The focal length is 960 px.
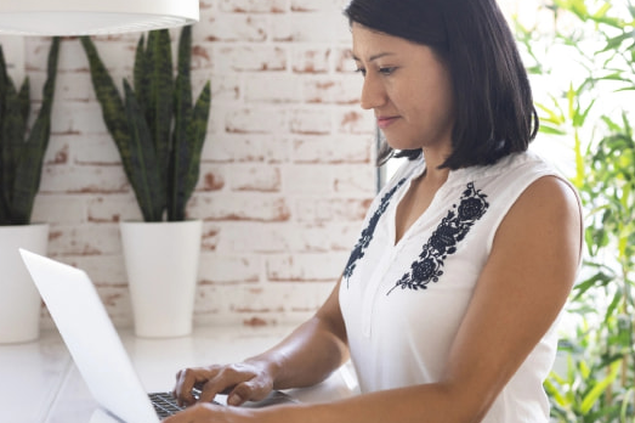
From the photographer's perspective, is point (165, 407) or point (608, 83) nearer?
point (165, 407)

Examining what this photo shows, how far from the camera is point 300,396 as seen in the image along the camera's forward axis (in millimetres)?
1724

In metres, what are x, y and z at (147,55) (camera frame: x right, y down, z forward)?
(-0.50, -0.46, 2.81)

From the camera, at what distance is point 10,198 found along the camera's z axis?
2.77 meters

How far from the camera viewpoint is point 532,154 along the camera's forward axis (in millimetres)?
1605

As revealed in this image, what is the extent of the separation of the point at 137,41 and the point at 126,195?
0.47 metres

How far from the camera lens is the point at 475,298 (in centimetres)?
145

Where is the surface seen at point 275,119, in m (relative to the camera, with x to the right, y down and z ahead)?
(-0.13, -0.28, 2.96)

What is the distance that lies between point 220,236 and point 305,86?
0.53 m

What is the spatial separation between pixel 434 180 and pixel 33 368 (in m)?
1.24

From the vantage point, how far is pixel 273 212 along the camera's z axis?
2.99 metres

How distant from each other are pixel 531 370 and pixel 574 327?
204 cm

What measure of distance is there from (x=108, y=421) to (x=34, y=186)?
4.29 ft

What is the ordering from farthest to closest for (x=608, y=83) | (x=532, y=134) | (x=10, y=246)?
(x=608, y=83)
(x=10, y=246)
(x=532, y=134)

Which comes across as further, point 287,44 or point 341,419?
point 287,44

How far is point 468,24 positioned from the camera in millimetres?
1557

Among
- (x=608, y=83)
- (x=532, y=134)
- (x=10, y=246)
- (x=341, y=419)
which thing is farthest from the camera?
(x=608, y=83)

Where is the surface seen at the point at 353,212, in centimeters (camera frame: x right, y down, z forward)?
(11, 0, 300)

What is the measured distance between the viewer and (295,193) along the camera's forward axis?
299cm

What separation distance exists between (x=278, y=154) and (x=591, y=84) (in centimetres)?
107

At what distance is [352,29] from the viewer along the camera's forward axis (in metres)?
1.66

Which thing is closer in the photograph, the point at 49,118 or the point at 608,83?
the point at 49,118

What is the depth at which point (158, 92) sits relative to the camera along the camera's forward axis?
278cm
